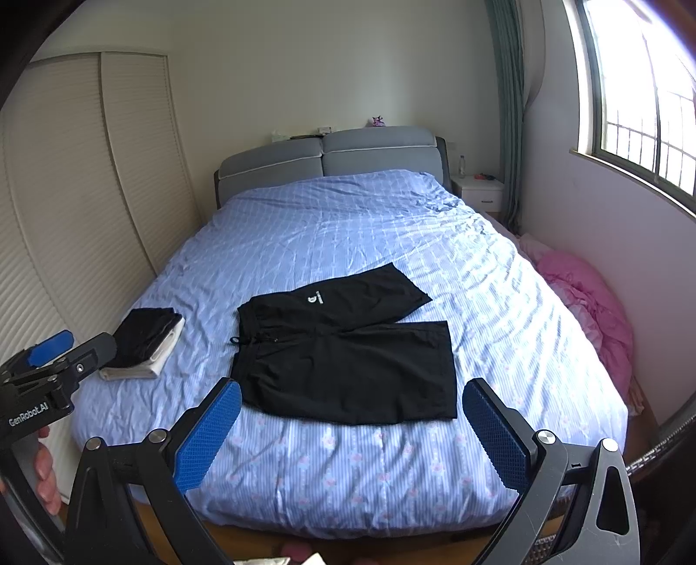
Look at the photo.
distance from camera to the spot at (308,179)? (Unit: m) 1.78
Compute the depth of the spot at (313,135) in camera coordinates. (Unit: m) 1.90
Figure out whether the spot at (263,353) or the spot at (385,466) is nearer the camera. spot at (385,466)
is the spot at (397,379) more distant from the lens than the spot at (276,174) No
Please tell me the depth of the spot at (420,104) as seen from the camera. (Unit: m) 1.76
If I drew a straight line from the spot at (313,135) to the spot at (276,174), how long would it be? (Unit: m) 0.47
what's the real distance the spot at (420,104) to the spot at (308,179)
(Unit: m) 1.18
